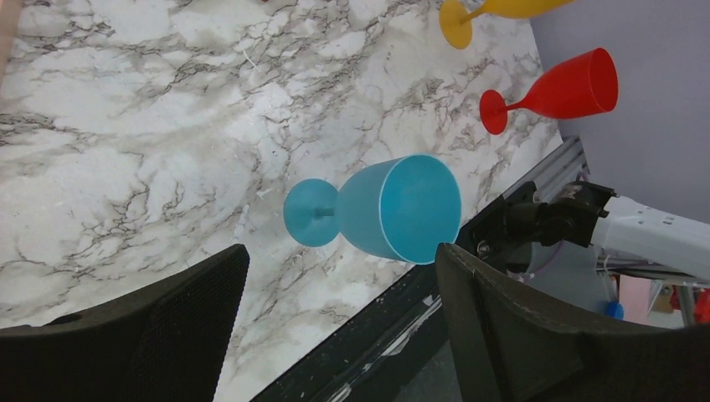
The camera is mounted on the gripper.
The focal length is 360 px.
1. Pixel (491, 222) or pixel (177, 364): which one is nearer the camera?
pixel (177, 364)
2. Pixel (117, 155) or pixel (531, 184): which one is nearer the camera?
pixel (117, 155)
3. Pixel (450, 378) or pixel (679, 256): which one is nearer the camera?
pixel (679, 256)
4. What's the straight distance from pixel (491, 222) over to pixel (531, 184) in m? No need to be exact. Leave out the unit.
0.15
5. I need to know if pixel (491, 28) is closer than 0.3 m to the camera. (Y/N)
N
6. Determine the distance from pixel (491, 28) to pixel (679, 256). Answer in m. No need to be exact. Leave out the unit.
0.43
